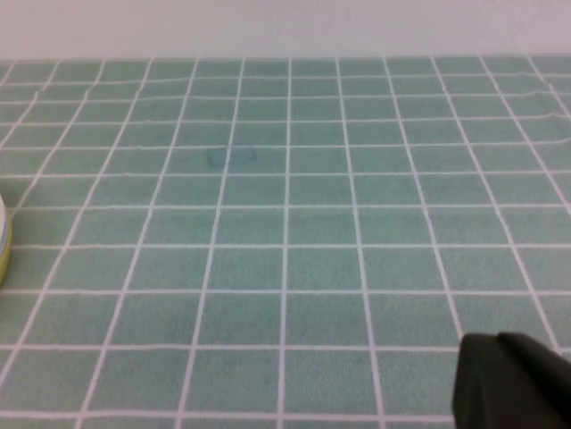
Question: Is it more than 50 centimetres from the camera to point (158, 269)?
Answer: no

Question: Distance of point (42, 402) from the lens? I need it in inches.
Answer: ~10.8 inches

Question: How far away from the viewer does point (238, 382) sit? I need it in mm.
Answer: ~280 millimetres

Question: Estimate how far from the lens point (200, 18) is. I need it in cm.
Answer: ~51.7 centimetres

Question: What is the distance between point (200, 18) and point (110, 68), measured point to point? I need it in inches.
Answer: ~4.0 inches

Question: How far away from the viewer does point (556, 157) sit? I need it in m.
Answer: ~0.418 metres

